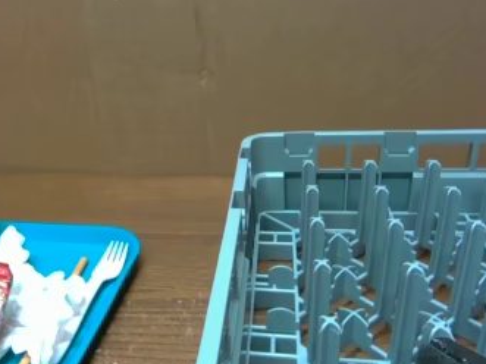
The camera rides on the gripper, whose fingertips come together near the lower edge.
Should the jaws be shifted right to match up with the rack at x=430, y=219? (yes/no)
Yes.
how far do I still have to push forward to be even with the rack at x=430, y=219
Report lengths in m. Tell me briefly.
Still 0.305 m.
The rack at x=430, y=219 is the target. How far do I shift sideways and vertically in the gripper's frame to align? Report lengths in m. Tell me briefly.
The gripper should go 0.213 m right and 0.132 m down.
